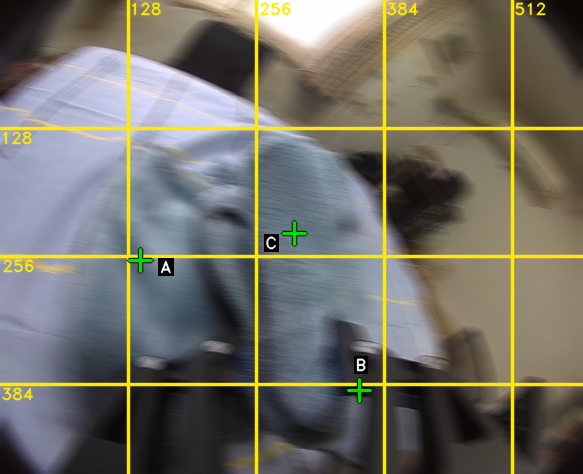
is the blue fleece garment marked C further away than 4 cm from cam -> Yes
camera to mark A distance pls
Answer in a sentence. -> I'd say 11.3 cm.
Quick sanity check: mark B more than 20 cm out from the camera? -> No
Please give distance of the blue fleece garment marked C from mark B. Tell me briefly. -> Approximately 6.9 cm.
